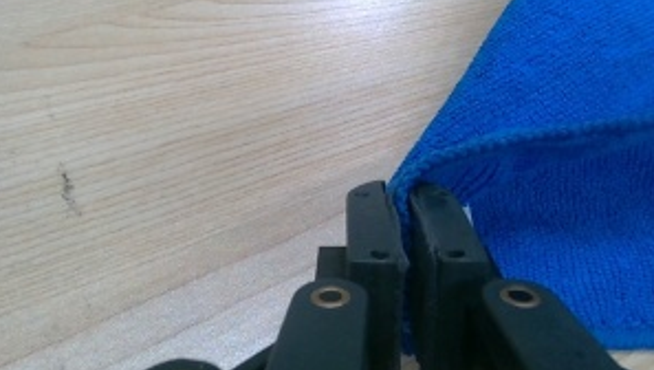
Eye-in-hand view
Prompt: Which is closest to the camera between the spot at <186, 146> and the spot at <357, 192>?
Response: spot at <357, 192>

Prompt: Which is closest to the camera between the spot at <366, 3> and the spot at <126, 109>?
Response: spot at <126, 109>

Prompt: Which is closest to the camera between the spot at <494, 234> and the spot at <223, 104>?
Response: spot at <494, 234>

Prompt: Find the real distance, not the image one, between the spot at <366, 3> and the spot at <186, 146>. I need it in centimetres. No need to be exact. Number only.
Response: 9

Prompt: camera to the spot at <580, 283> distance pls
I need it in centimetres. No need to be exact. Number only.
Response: 11

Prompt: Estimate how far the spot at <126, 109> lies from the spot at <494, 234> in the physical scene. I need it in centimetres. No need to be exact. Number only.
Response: 12

